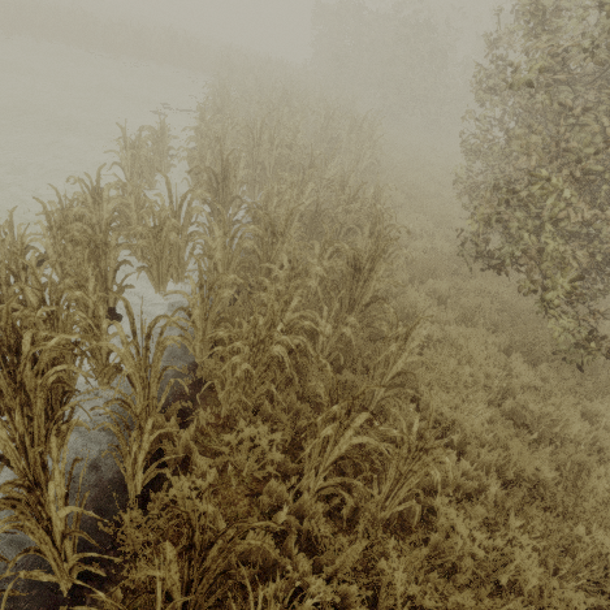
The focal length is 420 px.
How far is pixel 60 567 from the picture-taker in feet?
10.1

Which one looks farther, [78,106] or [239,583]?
[78,106]

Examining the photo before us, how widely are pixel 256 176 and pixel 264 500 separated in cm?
749

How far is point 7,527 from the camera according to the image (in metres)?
2.40

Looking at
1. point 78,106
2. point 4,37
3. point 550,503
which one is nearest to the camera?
point 550,503

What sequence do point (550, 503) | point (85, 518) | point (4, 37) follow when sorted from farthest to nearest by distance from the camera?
point (4, 37) > point (550, 503) > point (85, 518)

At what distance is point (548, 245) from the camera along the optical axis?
233 inches

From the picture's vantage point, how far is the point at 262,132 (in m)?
9.08

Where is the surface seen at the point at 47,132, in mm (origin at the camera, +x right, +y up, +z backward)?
(-7885, 5289, -11600)

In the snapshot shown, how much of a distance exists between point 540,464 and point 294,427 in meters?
2.61

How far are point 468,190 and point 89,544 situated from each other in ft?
28.1

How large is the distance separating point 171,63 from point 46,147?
16819 millimetres

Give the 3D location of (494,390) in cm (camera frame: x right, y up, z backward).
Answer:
(251, -111, -598)

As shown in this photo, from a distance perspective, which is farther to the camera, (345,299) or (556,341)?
(556,341)

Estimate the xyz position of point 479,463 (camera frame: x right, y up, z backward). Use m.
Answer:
(1.89, -1.71, -5.00)

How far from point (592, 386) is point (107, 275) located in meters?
7.00

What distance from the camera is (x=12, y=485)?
7.64 ft

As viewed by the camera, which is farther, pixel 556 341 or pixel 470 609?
pixel 556 341

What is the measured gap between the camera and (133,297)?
633cm

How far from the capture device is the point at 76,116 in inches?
520

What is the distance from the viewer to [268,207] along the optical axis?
23.2ft

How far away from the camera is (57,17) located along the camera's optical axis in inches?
812

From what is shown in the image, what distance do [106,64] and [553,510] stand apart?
995 inches
